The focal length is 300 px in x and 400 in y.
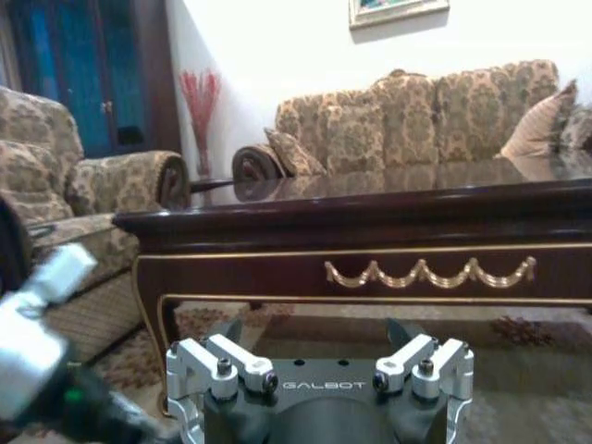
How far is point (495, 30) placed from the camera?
89.16 inches

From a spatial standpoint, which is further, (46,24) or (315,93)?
(46,24)

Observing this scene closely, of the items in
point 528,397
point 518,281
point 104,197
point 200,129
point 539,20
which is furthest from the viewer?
point 200,129

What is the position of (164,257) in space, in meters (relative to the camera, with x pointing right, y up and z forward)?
(-0.397, -0.069, 0.868)

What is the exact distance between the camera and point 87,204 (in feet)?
5.218

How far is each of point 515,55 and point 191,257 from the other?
2594 mm

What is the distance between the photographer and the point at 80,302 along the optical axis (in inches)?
44.77

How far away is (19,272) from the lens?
0.934 meters

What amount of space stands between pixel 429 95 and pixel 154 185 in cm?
192.1

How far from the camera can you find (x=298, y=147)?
6.897ft

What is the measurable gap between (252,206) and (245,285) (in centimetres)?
16.9

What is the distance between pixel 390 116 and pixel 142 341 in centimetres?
195.4

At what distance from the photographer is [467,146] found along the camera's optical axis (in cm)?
208.9

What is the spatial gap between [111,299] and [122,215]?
57.7 centimetres

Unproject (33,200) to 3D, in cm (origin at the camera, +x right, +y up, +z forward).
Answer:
(-122.4, 8.8, 136.0)

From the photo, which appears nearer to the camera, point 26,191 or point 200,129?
point 26,191

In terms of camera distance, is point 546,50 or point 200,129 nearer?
point 546,50

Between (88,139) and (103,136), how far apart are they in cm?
18.0

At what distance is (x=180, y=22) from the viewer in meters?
2.891

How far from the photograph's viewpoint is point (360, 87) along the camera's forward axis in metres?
2.561

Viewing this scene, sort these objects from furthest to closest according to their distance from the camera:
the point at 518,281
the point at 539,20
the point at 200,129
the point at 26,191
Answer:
the point at 200,129
the point at 539,20
the point at 26,191
the point at 518,281

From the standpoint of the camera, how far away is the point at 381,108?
89.06 inches

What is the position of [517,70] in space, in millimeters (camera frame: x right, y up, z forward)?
(1462, 786, 2019)
